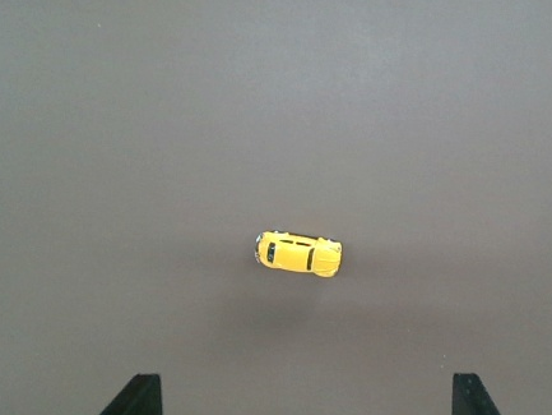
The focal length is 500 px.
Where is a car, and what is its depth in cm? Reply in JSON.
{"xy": [298, 256], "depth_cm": 61.4}
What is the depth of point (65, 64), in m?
0.623
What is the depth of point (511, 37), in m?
0.614
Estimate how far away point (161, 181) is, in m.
0.641
